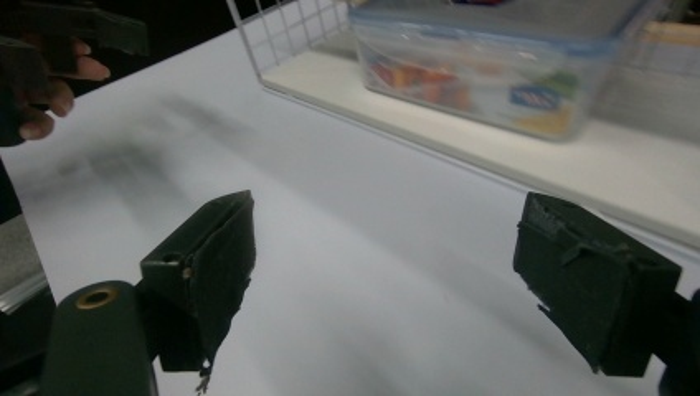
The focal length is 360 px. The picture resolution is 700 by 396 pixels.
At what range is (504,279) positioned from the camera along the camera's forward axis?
7.46 inches

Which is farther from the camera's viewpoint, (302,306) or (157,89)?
(157,89)

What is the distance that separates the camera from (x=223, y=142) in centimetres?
33.3

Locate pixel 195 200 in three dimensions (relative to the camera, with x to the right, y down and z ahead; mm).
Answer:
(-120, 2, 279)

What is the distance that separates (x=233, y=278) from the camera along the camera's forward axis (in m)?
0.080

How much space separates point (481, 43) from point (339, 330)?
18.9 cm

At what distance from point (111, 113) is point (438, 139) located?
38.3 centimetres

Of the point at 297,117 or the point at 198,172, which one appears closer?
the point at 198,172

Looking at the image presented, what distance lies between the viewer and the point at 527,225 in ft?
0.294

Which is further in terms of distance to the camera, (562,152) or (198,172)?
(198,172)

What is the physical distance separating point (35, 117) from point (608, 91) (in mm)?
429

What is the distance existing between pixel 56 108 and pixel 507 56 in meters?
0.316

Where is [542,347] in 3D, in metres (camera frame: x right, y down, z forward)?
(0.088, 0.068, 0.162)

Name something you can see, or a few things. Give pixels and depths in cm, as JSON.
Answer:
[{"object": "box", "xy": [504, 66], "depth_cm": 22.2}]

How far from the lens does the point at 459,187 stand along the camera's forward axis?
0.243 metres

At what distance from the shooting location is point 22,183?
13.40 inches

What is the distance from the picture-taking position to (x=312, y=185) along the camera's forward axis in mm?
269

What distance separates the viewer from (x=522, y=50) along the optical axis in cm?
20.6
